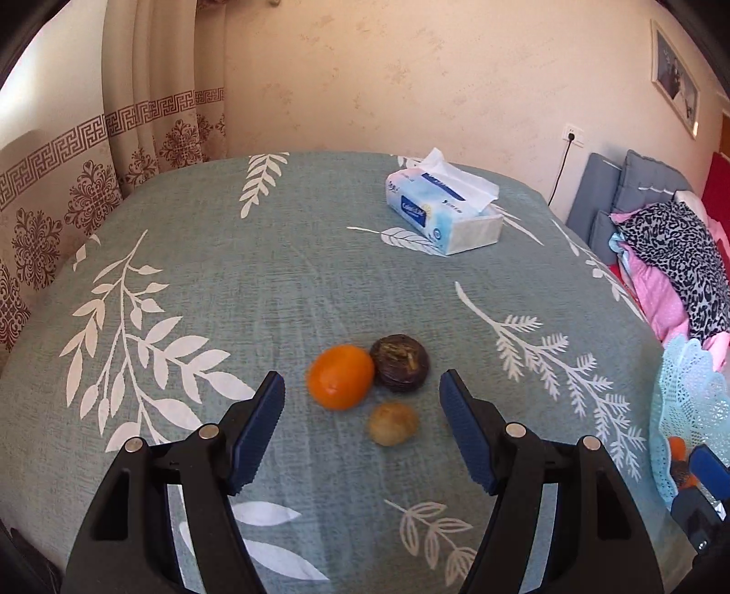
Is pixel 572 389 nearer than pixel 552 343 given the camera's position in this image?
Yes

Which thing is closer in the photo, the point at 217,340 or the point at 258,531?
the point at 258,531

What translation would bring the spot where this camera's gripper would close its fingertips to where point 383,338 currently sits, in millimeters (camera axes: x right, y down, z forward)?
(15, -10, 56)

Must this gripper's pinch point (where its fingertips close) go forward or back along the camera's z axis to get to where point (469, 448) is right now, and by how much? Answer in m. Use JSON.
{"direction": "back", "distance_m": 0.051}

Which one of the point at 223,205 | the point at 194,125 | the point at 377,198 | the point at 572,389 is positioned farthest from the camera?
the point at 194,125

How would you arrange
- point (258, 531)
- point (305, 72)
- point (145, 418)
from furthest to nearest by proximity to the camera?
1. point (305, 72)
2. point (145, 418)
3. point (258, 531)

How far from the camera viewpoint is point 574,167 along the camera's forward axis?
1018 mm

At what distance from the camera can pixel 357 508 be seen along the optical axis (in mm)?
124

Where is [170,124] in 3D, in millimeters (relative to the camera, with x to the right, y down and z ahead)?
(-458, -423, 456)

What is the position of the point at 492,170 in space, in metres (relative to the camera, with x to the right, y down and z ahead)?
(0.571, -0.573, 1.041)

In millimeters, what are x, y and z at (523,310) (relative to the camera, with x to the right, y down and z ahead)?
(156, 9, 240)

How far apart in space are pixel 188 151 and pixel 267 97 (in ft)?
1.38

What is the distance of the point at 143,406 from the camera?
0.464 ft

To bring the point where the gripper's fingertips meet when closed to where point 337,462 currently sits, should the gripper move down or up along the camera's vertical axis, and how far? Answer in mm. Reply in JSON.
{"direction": "down", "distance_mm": 58}

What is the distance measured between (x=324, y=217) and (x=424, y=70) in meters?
0.89

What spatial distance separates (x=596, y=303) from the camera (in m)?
0.26

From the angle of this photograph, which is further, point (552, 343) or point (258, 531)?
point (552, 343)

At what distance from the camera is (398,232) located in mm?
306

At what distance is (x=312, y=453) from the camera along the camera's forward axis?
14.4 cm

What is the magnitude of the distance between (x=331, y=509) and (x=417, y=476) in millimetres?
53

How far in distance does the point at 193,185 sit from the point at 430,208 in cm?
34.2

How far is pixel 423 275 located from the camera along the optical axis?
0.26 meters

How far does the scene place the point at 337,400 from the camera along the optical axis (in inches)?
6.06

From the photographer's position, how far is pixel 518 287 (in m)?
0.26

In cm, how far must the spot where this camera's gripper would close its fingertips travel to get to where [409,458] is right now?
6.7

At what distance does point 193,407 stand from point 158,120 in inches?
26.43

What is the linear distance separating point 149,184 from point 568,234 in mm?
722
